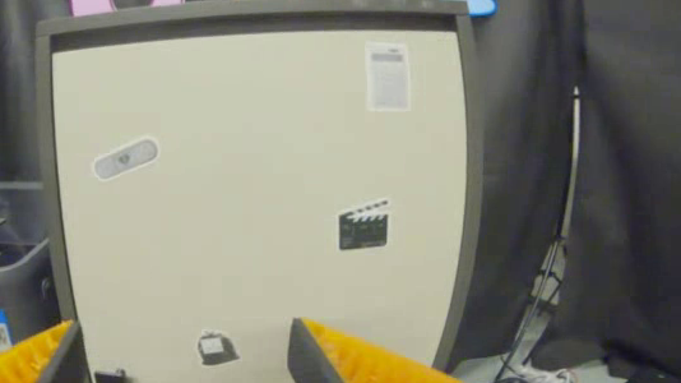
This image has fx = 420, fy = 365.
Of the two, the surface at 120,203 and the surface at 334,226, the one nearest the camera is the surface at 120,203.
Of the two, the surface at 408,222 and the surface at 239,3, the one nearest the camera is the surface at 239,3.
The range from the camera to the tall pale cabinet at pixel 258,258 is three hundred ten millimetres.
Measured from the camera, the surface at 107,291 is two hundred eighty-four millimetres away.
